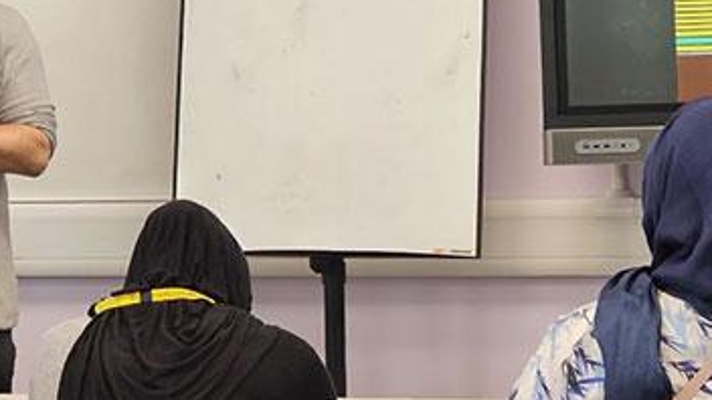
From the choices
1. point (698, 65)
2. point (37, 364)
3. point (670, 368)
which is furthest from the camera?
point (698, 65)

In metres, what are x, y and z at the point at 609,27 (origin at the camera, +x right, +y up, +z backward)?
(0.62, 0.42, -4.65)

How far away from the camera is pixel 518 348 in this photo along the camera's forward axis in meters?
5.01

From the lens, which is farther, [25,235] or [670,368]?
[25,235]

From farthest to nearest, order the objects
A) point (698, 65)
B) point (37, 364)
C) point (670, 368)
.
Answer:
point (698, 65)
point (37, 364)
point (670, 368)

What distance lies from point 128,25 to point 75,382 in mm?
2492

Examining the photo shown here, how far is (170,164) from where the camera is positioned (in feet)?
17.1

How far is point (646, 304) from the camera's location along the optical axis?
2.49 meters

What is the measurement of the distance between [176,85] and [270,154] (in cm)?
41

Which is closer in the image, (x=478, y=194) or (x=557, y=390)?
(x=557, y=390)

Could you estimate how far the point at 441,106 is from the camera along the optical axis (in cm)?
469

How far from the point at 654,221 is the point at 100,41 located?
2894 mm

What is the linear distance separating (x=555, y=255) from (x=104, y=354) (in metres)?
2.24

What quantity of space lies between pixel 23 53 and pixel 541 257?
4.57 ft

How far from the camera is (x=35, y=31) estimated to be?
5.28 m

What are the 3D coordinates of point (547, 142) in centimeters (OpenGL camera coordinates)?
(47, 14, -468)

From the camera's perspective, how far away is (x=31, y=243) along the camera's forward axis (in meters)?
5.31

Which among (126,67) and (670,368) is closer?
(670,368)

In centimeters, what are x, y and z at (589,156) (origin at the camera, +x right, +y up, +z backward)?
(57, 10, -464)

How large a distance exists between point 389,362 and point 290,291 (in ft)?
1.08

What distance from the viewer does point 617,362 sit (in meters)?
2.47

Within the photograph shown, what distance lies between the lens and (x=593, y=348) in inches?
98.2

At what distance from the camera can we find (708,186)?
251 centimetres
